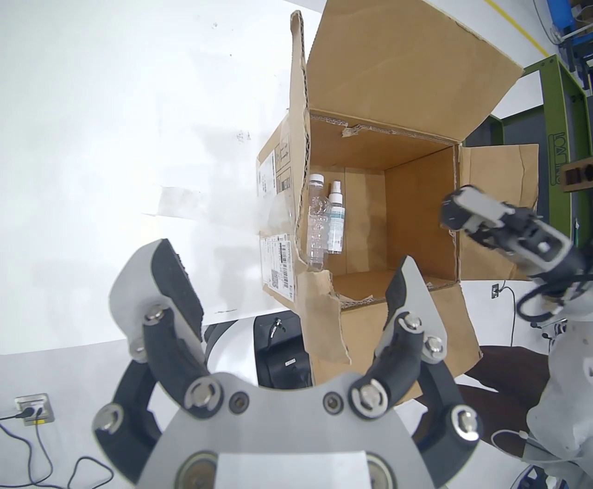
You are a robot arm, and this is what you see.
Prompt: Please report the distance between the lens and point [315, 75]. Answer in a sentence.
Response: Point [315, 75] sits 216 millimetres from the camera.

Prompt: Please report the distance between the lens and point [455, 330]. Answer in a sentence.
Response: Point [455, 330] sits 323 millimetres from the camera.

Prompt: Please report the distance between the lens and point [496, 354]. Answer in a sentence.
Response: Point [496, 354] sits 779 millimetres from the camera.

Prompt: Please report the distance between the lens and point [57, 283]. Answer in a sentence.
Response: Point [57, 283] sits 284 millimetres from the camera.

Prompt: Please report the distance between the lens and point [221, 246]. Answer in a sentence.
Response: Point [221, 246] sits 370 millimetres from the camera.

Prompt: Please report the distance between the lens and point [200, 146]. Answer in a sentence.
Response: Point [200, 146] sits 349 millimetres from the camera.

